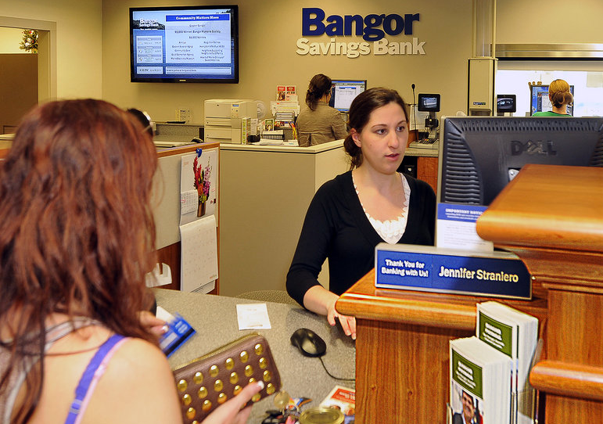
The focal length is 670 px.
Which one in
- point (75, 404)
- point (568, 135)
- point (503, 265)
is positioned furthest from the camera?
point (568, 135)

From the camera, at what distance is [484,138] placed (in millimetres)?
1381

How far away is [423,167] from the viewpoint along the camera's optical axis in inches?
244

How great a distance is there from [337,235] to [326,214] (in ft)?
0.25

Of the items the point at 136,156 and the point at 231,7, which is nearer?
the point at 136,156

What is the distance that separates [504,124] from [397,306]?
0.52 m

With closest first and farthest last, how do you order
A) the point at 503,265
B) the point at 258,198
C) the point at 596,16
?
the point at 503,265, the point at 258,198, the point at 596,16

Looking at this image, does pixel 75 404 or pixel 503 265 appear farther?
pixel 503 265

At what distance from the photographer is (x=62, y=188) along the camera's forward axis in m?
0.76

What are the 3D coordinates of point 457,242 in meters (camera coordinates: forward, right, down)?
(1.14, 0.27, 0.05)

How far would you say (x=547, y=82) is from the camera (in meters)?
7.48

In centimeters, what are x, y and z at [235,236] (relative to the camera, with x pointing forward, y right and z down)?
(390, -38, 14)

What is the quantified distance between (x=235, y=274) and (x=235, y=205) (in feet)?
1.33

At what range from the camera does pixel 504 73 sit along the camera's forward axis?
7564 mm

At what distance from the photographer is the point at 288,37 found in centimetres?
809

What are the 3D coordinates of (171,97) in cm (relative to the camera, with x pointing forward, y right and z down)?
(869, -169, -149)

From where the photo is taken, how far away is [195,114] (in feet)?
28.2

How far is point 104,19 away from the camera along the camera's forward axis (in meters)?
8.95

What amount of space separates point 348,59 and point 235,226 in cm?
452

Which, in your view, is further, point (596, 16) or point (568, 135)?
point (596, 16)

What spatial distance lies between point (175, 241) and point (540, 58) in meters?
6.10

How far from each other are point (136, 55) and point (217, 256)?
655cm

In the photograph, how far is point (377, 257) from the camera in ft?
3.71
